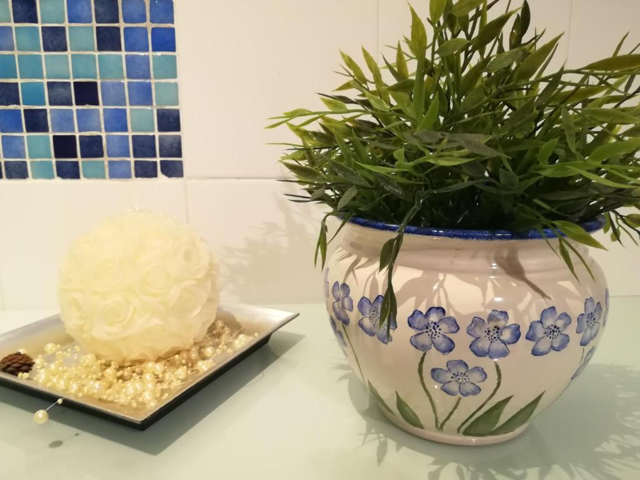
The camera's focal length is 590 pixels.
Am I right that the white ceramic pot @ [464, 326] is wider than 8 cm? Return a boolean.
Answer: true
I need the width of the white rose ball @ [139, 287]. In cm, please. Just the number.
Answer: 13.3
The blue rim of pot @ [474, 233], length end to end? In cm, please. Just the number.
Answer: 16.5
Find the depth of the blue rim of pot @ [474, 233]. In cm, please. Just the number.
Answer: 39.0
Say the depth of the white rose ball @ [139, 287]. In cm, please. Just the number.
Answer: 51.4
